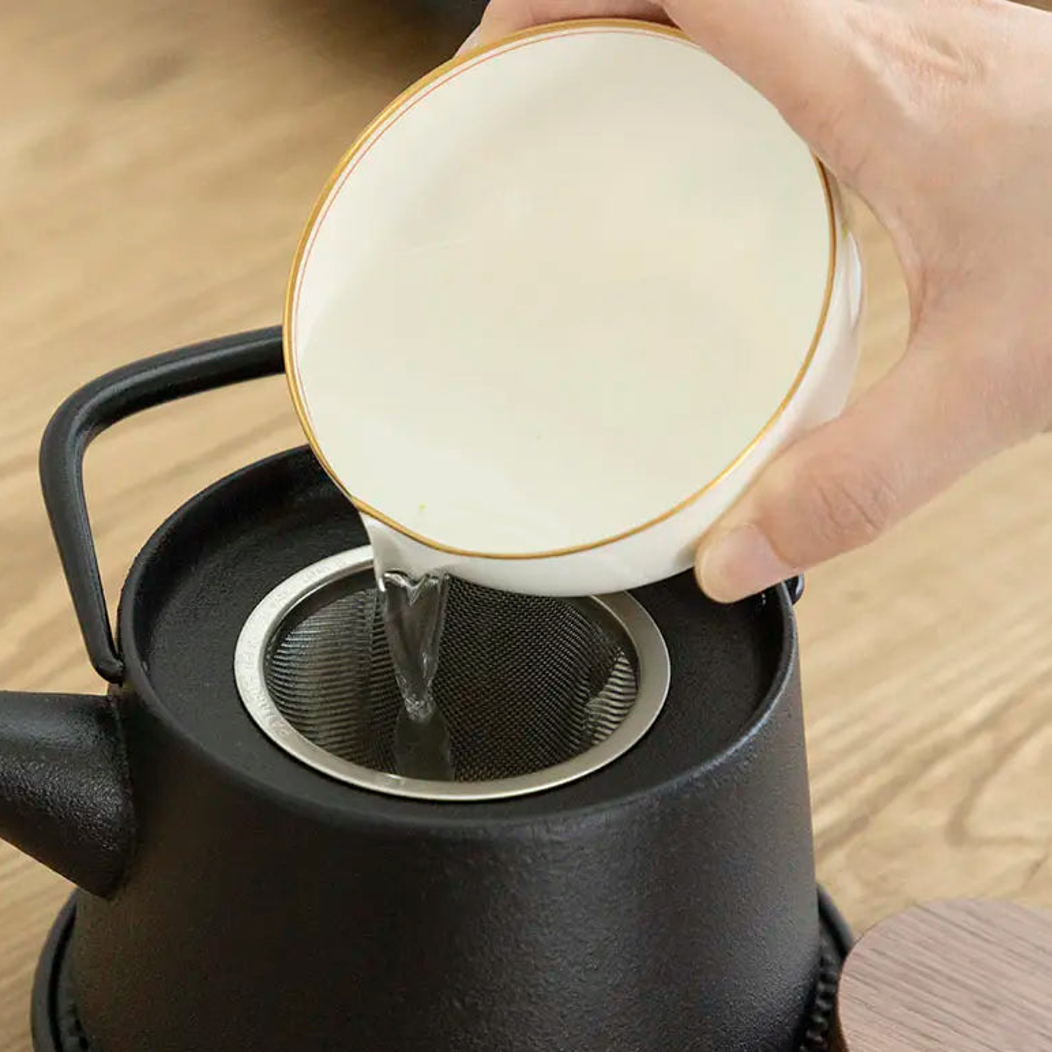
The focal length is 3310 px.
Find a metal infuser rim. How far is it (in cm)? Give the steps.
Location: (389, 781)
Edges: (237, 675), (662, 707)
Size in pixels = sqrt((662 - 237)^2 + (707 - 675)^2) = 426 px
Real size ≈ 7.4 cm
Distance = focal length * real size / size in pixels = 3310 * 7.4 / 426 = 57.5 cm
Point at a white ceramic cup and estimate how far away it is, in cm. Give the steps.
Location: (570, 310)
Edges: (361, 514), (770, 109)
Size in pixels = sqrt((770 - 361)^2 + (514 - 109)^2) = 576 px
Real size ≈ 9.6 cm
Distance = focal length * real size / size in pixels = 3310 * 9.6 / 576 = 55.2 cm
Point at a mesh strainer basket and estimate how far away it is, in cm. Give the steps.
Location: (483, 684)
Edges: (237, 669), (662, 697)
Size in pixels = sqrt((662 - 237)^2 + (697 - 669)^2) = 426 px
Real size ≈ 7.8 cm
Distance = focal length * real size / size in pixels = 3310 * 7.8 / 426 = 60.6 cm
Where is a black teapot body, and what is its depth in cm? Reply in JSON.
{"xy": [393, 904], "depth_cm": 52.5}
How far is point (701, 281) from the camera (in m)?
0.55
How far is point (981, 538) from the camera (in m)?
0.74
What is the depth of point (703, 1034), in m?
0.55
